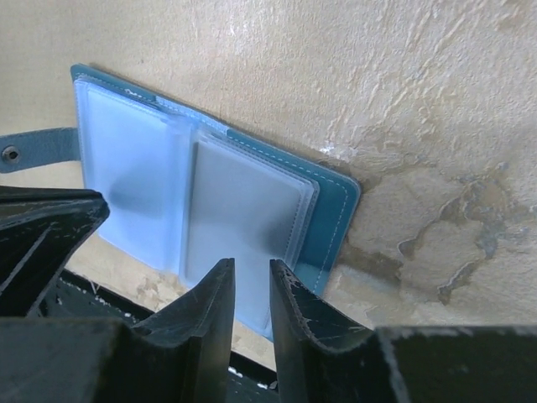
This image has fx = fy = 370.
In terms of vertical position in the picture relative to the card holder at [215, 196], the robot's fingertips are further down.
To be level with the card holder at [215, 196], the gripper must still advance 3.6 centimetres.
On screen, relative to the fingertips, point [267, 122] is higher.
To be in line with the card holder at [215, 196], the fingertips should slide 1.6 centimetres left.
